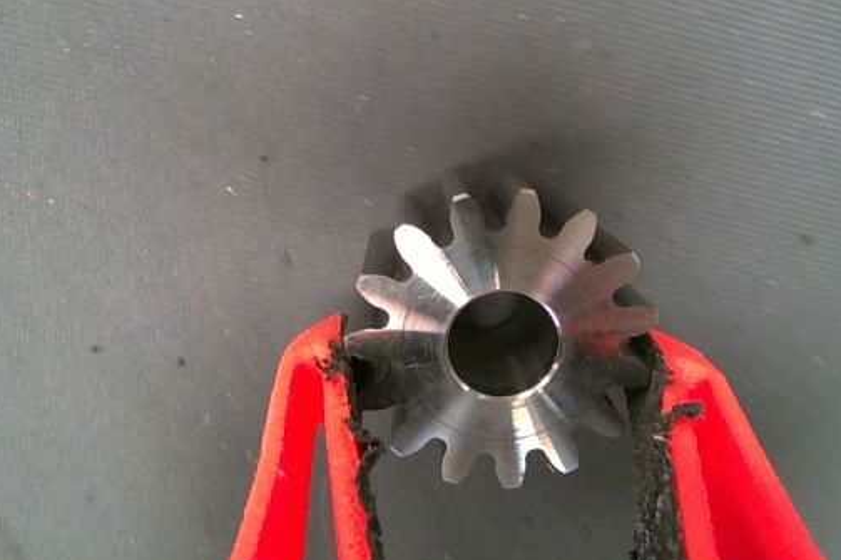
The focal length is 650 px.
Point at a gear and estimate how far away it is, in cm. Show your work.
Position in the image: (502, 353)
Opposite edges: (450, 210), (567, 471)
Size in the image = sqrt((567 - 450)^2 + (471 - 210)^2) = 286 px
Physical size: about 3.8 cm
Depth = focal length * physical size / size in the image = 650 * 3.8 / 286 = 8.6 cm
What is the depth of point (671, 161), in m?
0.11
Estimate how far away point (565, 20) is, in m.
0.11
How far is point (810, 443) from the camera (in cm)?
11.9
